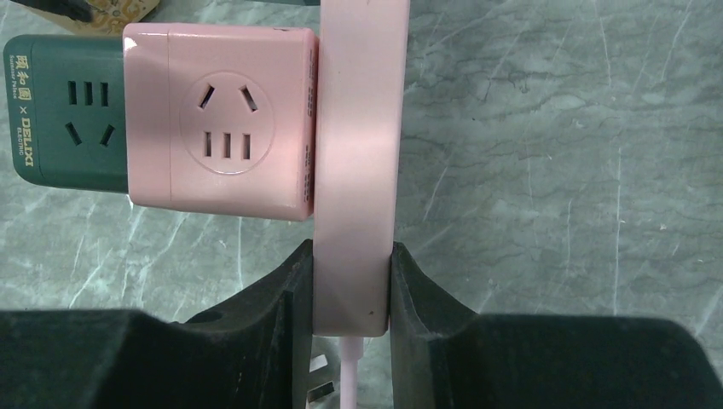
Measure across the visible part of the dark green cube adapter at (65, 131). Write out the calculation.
Physical span ≈ 5.3 cm
Edge pixels: (62, 35), (68, 188)
Apparent span = √((68 - 62)² + (188 - 35)²) = 153 px
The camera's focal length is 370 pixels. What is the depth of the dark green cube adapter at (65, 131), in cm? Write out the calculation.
Depth = focal length · physical span / apparent span = 370 · 5.3 / 153 = 12.8 cm
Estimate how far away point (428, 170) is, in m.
0.203
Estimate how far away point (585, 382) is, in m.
0.029
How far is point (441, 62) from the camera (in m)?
0.203
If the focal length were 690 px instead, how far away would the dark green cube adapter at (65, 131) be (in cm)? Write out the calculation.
Depth = focal length · physical span / apparent span = 690 · 5.3 / 153 = 23.9 cm
